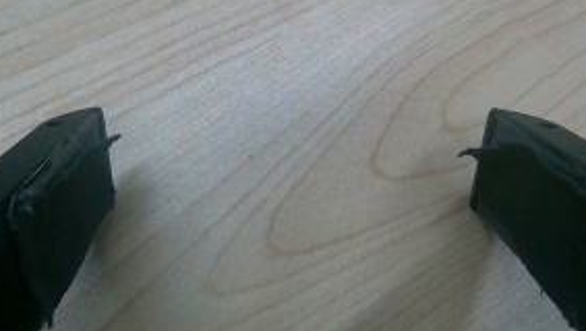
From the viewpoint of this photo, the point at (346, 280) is eleven centimetres away.
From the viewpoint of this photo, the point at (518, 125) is nine centimetres away.
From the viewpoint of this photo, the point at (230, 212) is eleven centimetres away.
